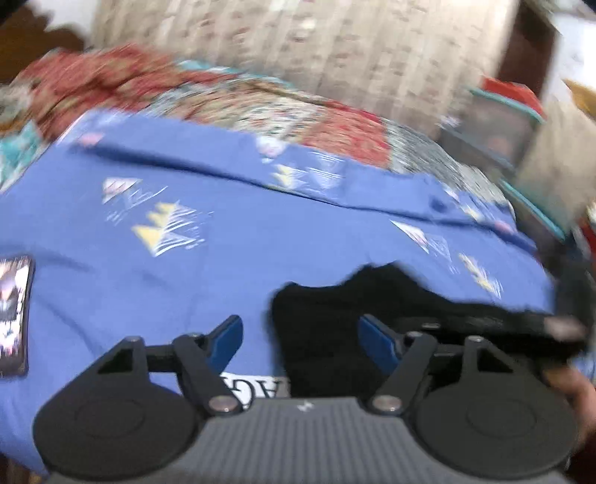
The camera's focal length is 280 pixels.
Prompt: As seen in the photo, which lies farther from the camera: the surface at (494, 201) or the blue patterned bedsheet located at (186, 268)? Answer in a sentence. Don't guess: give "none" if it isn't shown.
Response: The surface at (494, 201), it's more distant.

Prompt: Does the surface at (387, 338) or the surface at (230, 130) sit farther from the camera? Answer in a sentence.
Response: The surface at (230, 130) is the farther one.

